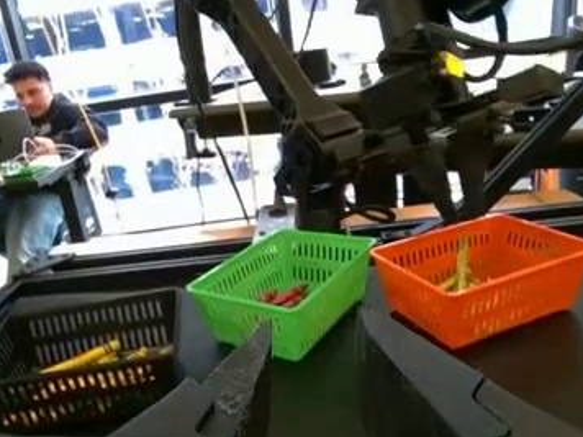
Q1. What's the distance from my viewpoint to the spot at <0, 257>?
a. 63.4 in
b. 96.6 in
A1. b

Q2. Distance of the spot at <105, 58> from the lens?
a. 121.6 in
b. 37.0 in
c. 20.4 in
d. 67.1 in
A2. a

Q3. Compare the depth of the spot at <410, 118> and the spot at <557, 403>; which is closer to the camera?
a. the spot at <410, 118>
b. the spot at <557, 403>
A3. b

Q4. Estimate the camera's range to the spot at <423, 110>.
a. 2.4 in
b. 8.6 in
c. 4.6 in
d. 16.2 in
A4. d

